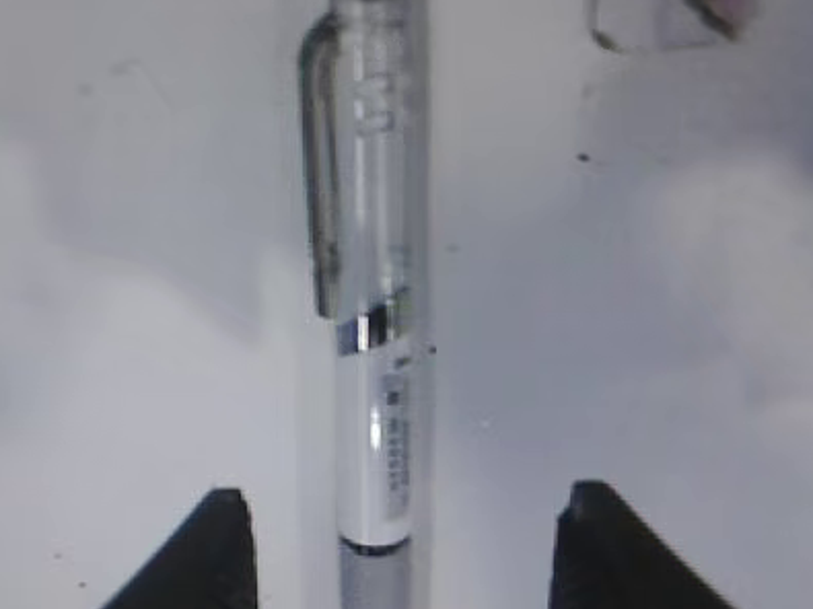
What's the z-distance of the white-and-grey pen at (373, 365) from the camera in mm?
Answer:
The white-and-grey pen at (373, 365) sits about 150 mm away.
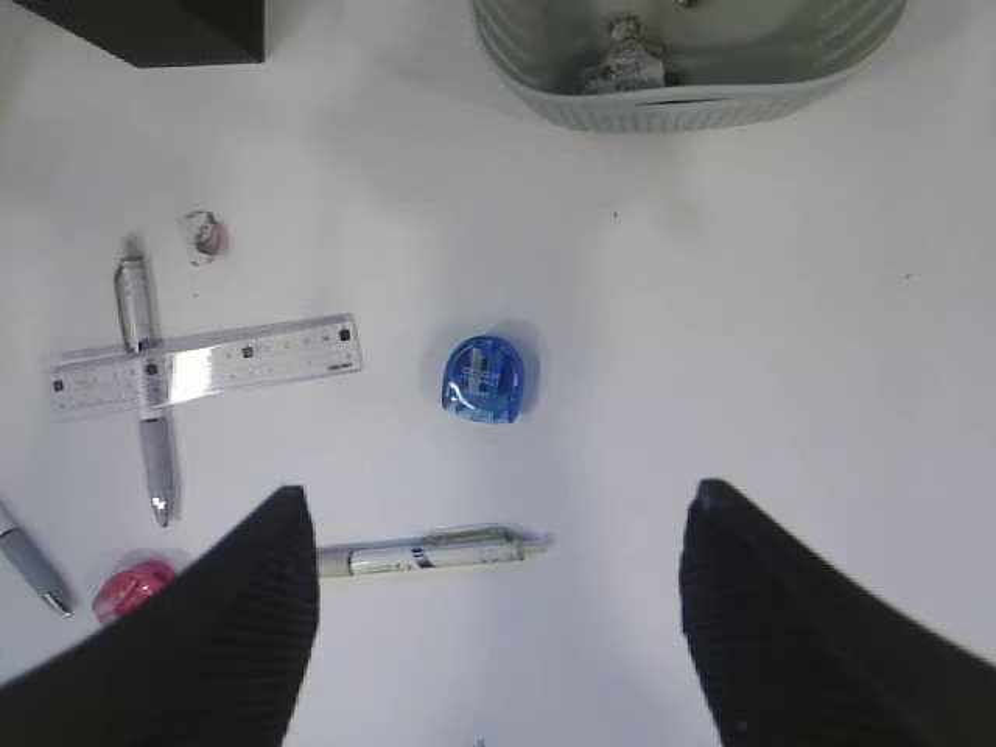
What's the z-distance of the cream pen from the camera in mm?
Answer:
The cream pen sits about 363 mm away.
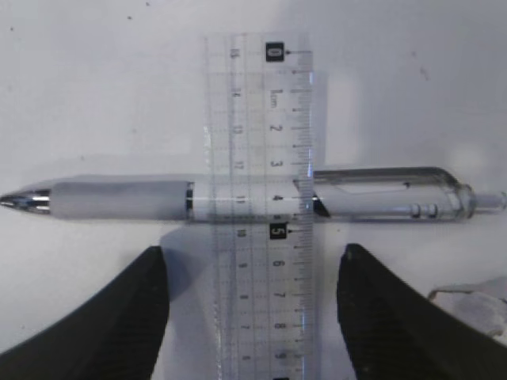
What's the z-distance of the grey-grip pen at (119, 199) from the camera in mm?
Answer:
The grey-grip pen at (119, 199) sits about 112 mm away.
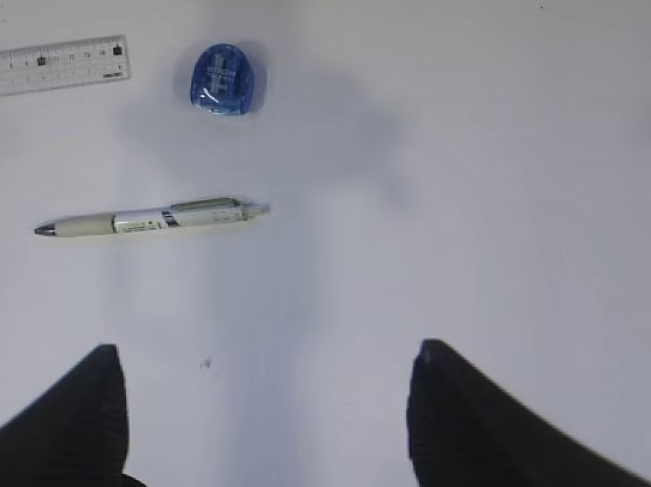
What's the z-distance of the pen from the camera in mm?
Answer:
The pen sits about 367 mm away.
